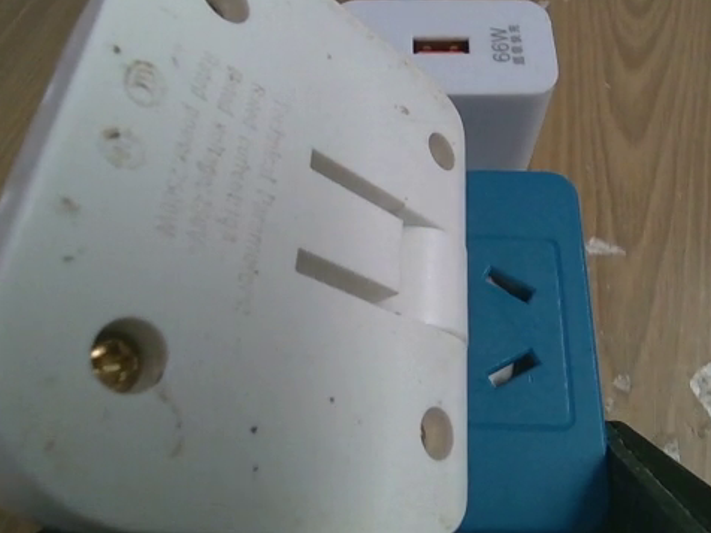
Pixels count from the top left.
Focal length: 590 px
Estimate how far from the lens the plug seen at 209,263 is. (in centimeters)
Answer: 5.6
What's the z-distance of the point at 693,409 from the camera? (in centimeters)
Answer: 16.1
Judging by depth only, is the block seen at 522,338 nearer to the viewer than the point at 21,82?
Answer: Yep.
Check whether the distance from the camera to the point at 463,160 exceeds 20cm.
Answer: Nope.
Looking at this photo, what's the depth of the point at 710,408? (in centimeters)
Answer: 16.1
